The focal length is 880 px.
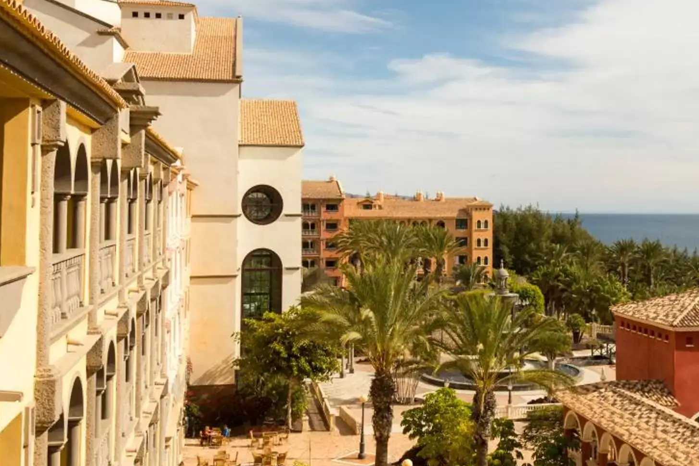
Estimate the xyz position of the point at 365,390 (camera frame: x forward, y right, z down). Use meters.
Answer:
(51.73, 1.07, 8.97)

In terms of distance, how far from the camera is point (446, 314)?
24231mm

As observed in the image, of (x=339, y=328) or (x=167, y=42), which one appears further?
(x=167, y=42)

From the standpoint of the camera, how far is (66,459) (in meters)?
11.1

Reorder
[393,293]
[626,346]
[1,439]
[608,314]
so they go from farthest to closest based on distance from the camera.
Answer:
[608,314], [626,346], [393,293], [1,439]

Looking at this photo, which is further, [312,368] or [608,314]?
[608,314]

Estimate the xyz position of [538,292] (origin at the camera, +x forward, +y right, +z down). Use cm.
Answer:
(6326, 1373, 440)

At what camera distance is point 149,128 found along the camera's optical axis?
16196mm

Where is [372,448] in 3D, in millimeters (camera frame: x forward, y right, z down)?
(39362, 1136, 9299)

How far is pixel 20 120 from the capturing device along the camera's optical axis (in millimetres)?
7929

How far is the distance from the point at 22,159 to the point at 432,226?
6738 cm

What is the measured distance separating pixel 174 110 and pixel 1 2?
3589 cm

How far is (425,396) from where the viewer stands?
43.1 m

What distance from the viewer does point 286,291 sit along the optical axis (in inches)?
1785

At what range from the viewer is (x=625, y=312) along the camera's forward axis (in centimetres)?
3009

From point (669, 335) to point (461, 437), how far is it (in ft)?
25.7

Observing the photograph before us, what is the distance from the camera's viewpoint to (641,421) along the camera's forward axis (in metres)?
24.0

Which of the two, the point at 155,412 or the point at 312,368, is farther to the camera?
the point at 312,368

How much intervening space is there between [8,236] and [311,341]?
28089 mm

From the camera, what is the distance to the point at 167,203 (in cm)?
2371

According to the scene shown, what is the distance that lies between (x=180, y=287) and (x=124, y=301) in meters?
16.3

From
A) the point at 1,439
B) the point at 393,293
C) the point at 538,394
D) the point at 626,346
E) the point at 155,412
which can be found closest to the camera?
the point at 1,439

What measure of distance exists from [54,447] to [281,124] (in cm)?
3747
